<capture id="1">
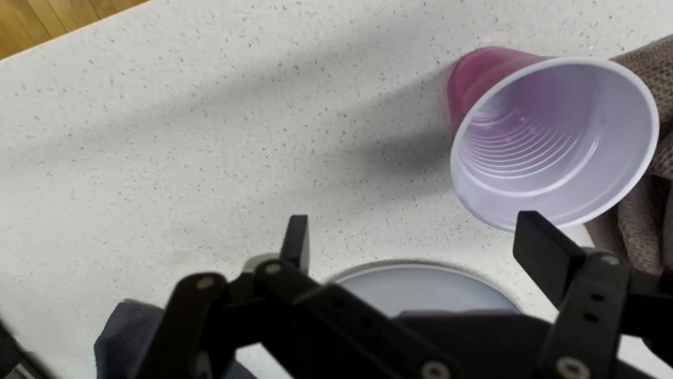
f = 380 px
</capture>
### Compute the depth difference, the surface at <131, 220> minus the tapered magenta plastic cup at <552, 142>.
0.130 meters more distance.

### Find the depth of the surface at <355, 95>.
The surface at <355, 95> sits about 0.295 meters away.

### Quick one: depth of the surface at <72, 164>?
Somewhere near 0.343 meters.

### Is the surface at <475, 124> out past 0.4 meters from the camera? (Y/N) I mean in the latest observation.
N

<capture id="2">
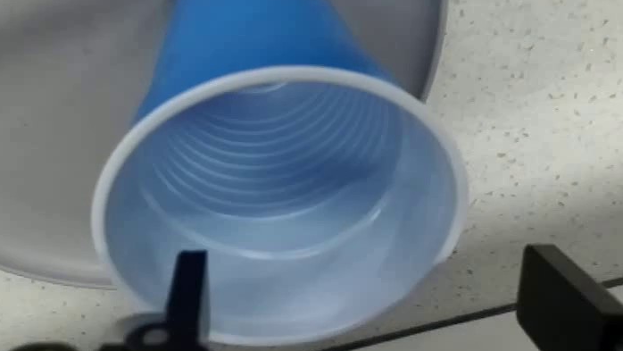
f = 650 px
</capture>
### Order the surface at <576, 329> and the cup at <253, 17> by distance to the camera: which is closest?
The surface at <576, 329> is closest.

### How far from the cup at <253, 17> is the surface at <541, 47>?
Approximately 0.153 meters.

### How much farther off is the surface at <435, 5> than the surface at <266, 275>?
About 0.040 meters further away.

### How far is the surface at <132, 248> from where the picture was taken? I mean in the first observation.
Looks like 0.389 meters.

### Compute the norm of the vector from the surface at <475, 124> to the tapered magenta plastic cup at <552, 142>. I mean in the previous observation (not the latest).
Straight line: 0.064 meters.

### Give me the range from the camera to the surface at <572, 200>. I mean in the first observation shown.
The camera is 0.209 meters from the surface at <572, 200>.

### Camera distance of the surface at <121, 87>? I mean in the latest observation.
0.264 meters or so.

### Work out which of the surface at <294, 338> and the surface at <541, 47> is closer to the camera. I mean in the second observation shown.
Pretty sure it's the surface at <294, 338>.

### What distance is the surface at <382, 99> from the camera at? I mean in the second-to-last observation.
Estimated at 0.295 meters.

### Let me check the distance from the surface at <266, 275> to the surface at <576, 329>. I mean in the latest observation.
Straight line: 0.094 meters.

